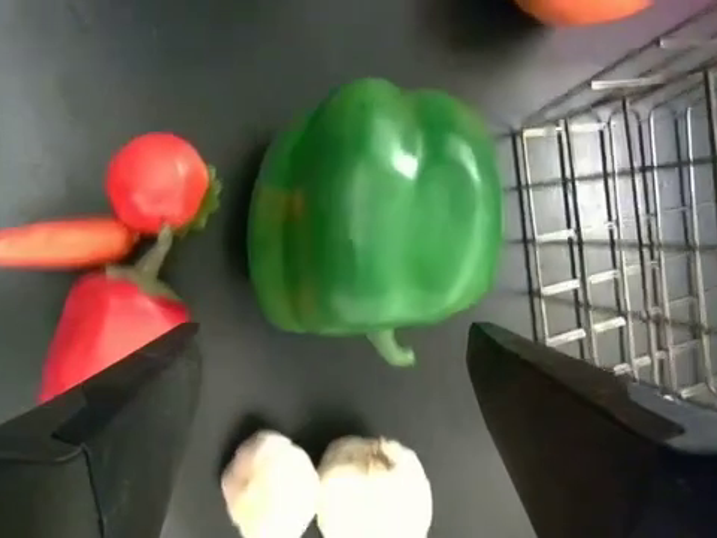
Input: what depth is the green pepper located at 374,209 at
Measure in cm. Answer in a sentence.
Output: Relative to the camera, the green pepper located at 374,209 sits at a depth of 12.6 cm.
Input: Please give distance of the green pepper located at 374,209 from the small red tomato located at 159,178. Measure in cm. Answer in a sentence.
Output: From the green pepper located at 374,209 to the small red tomato located at 159,178 it is 6.9 cm.
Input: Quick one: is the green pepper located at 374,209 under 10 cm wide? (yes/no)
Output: Yes
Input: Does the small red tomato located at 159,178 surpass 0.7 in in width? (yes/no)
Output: Yes
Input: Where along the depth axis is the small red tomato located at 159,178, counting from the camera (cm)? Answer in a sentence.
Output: The range from the camera to the small red tomato located at 159,178 is 15.0 cm.
